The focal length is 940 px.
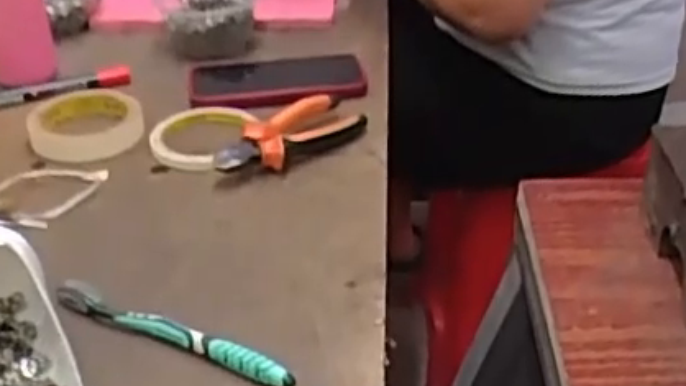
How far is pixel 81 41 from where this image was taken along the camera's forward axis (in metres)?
1.038

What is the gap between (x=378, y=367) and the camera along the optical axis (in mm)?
580

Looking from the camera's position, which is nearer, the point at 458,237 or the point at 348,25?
the point at 348,25

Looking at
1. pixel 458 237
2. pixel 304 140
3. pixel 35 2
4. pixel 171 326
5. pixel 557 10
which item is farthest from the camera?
pixel 458 237

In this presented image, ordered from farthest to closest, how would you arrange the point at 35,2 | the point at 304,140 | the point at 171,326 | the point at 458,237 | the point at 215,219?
the point at 458,237, the point at 35,2, the point at 304,140, the point at 215,219, the point at 171,326

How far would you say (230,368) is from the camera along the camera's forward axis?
1.897 feet

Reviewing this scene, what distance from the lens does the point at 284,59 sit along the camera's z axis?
954 millimetres

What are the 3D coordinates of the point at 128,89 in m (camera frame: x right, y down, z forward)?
(-0.205, -0.099, 0.907)

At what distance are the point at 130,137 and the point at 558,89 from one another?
58.1 cm

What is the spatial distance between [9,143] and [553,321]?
1.583 ft

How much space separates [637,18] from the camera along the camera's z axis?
1149mm

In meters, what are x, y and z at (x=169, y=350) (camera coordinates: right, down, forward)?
(-0.109, 0.099, 0.593)

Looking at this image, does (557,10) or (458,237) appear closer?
(557,10)

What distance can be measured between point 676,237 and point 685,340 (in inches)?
2.98

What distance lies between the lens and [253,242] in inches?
27.10

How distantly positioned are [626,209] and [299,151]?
10.84 inches

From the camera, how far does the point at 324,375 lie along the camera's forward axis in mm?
571

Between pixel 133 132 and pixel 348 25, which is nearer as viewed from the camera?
pixel 133 132

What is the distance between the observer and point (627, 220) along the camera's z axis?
76.4cm

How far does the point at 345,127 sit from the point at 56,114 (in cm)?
26.7

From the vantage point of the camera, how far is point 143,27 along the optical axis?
105.3 centimetres

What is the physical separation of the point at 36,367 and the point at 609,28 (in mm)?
826

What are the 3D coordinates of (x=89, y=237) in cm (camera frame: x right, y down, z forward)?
(-18.4, 3.2, 68.8)
